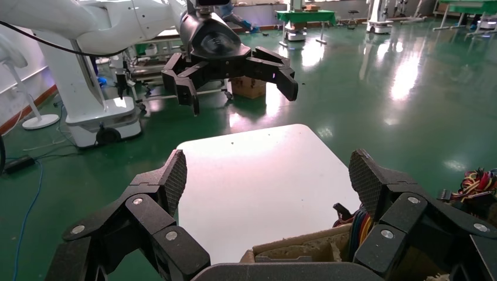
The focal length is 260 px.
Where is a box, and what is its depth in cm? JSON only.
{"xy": [247, 87], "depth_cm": 292.9}
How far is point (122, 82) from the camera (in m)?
1.966
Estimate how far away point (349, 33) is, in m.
6.175
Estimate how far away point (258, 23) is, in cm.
681.5
